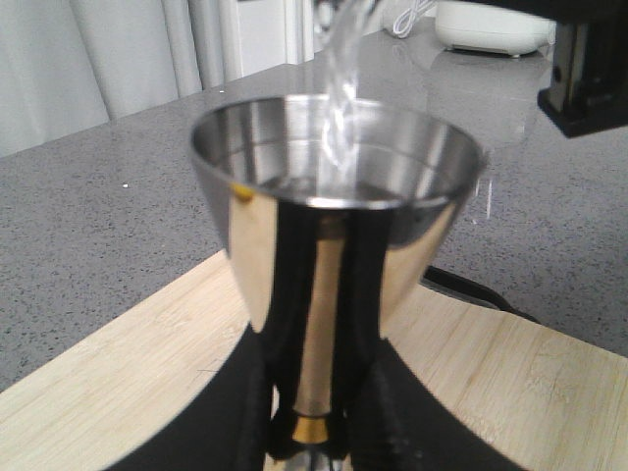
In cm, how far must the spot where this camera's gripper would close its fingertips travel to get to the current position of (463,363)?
15.3

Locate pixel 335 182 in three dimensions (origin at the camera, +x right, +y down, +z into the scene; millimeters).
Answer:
(5, -8, 110)

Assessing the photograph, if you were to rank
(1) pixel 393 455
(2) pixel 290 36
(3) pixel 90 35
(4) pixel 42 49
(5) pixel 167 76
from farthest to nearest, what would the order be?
(2) pixel 290 36, (5) pixel 167 76, (3) pixel 90 35, (4) pixel 42 49, (1) pixel 393 455

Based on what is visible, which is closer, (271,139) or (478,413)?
(271,139)

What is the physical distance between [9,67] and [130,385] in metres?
0.417

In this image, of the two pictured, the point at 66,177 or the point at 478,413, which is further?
the point at 66,177

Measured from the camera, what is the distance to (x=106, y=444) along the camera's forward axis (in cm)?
20.8

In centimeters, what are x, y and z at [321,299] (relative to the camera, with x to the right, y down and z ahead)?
(0.1, 1.2, 7.1)

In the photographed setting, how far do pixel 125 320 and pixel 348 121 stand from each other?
0.217 metres

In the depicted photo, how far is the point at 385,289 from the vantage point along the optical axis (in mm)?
73

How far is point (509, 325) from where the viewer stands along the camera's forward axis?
26.6cm

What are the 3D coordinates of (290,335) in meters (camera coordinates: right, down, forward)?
(-0.004, 0.019, 0.078)

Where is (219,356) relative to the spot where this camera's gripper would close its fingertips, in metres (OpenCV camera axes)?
(-0.048, 0.039, 0.132)

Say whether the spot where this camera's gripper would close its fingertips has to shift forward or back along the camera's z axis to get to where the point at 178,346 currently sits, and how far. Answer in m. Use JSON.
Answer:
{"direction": "forward", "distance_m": 0.139}

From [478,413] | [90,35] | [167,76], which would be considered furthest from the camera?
[167,76]

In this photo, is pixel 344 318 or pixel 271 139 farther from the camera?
pixel 271 139

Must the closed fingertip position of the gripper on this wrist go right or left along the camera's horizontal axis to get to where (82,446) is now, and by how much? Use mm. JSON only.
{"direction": "left", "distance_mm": 98}

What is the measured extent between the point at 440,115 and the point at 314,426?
578mm

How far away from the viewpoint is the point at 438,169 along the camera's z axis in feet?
0.330

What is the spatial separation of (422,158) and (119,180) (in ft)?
1.366

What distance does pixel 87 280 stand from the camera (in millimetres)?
333

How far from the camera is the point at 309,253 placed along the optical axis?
0.066m

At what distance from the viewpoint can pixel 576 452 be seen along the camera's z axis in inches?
7.96

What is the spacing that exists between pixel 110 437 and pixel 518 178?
398 millimetres

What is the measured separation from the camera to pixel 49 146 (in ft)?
1.750

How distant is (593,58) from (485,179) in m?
0.346

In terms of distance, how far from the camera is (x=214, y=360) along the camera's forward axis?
0.247 metres
